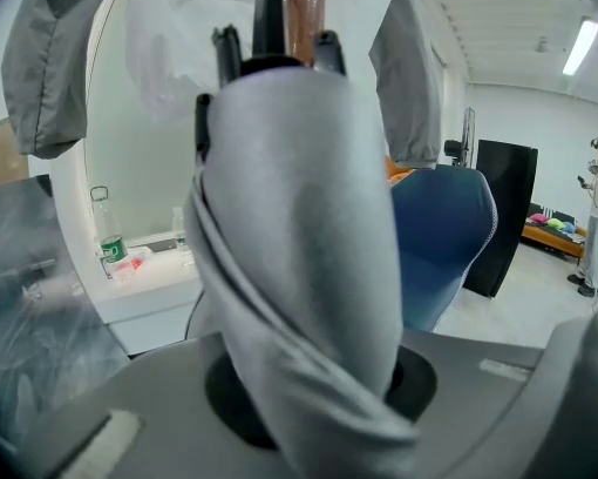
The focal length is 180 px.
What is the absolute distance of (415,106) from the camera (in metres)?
0.194

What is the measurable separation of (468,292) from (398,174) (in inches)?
40.63

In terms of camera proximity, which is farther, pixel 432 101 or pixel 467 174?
pixel 467 174

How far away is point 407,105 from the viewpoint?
20.5 centimetres

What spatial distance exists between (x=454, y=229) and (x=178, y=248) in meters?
1.042

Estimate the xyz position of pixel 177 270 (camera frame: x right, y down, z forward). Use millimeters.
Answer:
(-481, 127, 644)

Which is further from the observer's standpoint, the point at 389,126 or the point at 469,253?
the point at 469,253

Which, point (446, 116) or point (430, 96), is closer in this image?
point (430, 96)

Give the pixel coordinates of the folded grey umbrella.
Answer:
(296,278)

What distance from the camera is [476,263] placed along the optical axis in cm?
88.2

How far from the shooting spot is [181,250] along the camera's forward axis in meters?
0.641

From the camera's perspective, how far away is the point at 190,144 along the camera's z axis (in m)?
0.642

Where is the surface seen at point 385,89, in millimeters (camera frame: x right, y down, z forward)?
(146, -263, 227)

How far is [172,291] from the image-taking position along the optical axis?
57.2 centimetres

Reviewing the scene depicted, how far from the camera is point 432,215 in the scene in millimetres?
577

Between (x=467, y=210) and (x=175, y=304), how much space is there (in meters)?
1.112

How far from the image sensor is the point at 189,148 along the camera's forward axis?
644 millimetres

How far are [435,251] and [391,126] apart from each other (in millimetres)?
559
